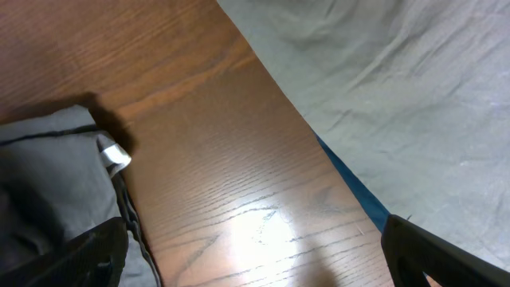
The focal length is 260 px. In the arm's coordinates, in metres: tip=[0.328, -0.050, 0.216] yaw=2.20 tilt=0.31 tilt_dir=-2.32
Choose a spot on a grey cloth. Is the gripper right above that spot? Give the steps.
Grey cloth: at (52, 160)
Where the gripper would land: (265, 147)
Gap right in the image ≈ -0.280 m
Gap up in the image ≈ -0.019 m
Image right, in the arm's axes = (cos(yaw), sin(yaw)) = (cos(2.20), sin(2.20)) = (-0.589, 0.808)
Image up, in the arm's axes = (-sin(yaw), cos(yaw)) = (-0.808, -0.589)
Move = gap right * image right + gap up * image up = -0.280 * (-0.589, 0.808) + (-0.019) * (-0.808, -0.589) = (0.180, -0.215) m
Target = tip + move = (0.328, -0.050) + (0.180, -0.215) = (0.508, -0.265) m
Length of the move = sqrt(0.180^2 + (-0.215)^2) = 0.280 m
Lined up (within 0.02 m)? 0.280 >= 0.02, so no
